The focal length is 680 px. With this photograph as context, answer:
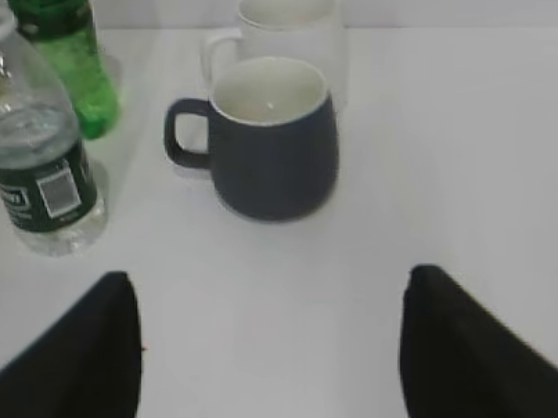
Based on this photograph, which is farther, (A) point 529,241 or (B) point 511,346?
(A) point 529,241

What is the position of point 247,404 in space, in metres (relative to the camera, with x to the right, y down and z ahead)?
(-0.017, 0.103, 0.363)

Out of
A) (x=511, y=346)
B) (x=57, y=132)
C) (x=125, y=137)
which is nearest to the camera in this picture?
(x=511, y=346)

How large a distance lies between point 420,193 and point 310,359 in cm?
15.0

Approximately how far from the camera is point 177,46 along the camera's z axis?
2.050 ft

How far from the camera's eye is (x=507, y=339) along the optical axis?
0.093m

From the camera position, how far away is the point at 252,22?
0.480 meters

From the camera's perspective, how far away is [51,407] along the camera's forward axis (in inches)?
3.12

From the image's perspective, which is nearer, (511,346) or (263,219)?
(511,346)

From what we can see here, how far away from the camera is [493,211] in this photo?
0.451 m

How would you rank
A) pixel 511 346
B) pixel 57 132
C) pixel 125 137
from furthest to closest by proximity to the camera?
pixel 125 137 → pixel 57 132 → pixel 511 346

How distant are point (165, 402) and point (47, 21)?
26.6 centimetres

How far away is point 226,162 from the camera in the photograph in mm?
431

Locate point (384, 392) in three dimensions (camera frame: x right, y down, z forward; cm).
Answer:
(5.5, 9.6, 36.4)

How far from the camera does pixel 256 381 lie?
0.372 metres

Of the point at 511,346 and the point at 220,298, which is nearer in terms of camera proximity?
the point at 511,346

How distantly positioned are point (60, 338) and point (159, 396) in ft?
0.951

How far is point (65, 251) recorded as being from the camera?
0.441m

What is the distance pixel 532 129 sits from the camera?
50.6cm

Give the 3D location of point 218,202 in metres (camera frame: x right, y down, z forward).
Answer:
(-0.042, -0.004, 0.470)

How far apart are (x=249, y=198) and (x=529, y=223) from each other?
0.595ft

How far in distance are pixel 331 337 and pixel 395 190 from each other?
128 millimetres

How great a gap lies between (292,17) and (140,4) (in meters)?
0.179
